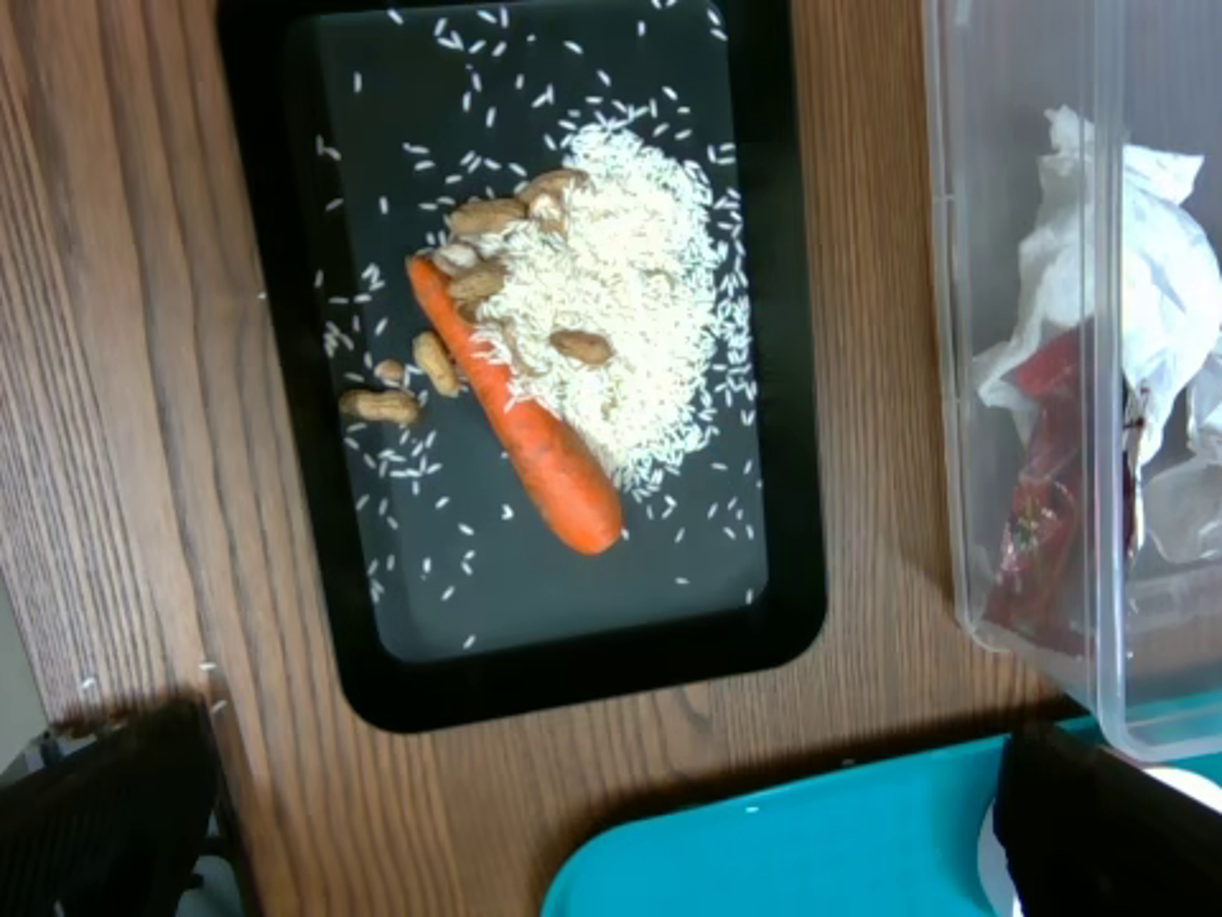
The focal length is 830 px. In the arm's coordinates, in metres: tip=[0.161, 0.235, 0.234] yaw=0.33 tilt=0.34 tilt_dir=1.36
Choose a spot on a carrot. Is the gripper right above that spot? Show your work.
Carrot: pixel (568, 487)
Spot straight below the gripper: (498, 448)
Offset right in the image: about 0.026 m
Offset up in the image: about -0.012 m
Image right, in the arm's axes = (cos(yaw), sin(yaw)) = (cos(0.33), sin(0.33)) = (0.946, 0.324)
Image up, in the arm's axes = (-sin(yaw), cos(yaw)) = (-0.324, 0.946)
Move = offset right * image right + offset up * image up = 0.026 * (0.946, 0.324) + (-0.012) * (-0.324, 0.946) = (0.028, -0.003) m
New position = tip + move = (0.161, 0.235) + (0.028, -0.003) = (0.189, 0.232) m
Length of the move = sqrt(0.028^2 + (-0.003)^2) = 0.028 m
Lined up (within 0.02 m)? 0.028 >= 0.02, so no
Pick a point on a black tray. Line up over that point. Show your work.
Black tray: pixel (558, 627)
Spot straight below the gripper: (498, 448)
Offset right in the image: about 0.025 m
Offset up in the image: about -0.076 m
Image right, in the arm's axes = (cos(yaw), sin(yaw)) = (cos(0.33), sin(0.33)) = (0.946, 0.324)
Image up, in the arm's axes = (-sin(yaw), cos(yaw)) = (-0.324, 0.946)
Move = offset right * image right + offset up * image up = 0.025 * (0.946, 0.324) + (-0.076) * (-0.324, 0.946) = (0.048, -0.064) m
New position = tip + move = (0.161, 0.235) + (0.048, -0.064) = (0.209, 0.171) m
Length of the move = sqrt(0.048^2 + (-0.064)^2) = 0.080 m
Lined up to begin with (within 0.02 m)? 0.080 >= 0.02, so no
